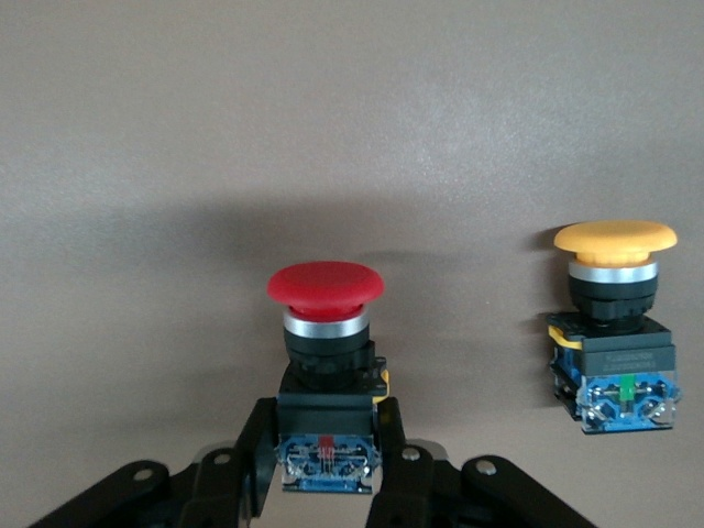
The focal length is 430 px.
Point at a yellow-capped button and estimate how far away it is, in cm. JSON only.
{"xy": [605, 242], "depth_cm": 14.7}
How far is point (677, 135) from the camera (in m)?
0.163
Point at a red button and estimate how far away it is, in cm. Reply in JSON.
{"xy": [328, 290], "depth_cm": 13.2}
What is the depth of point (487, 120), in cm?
16.6
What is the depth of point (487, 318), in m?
0.179
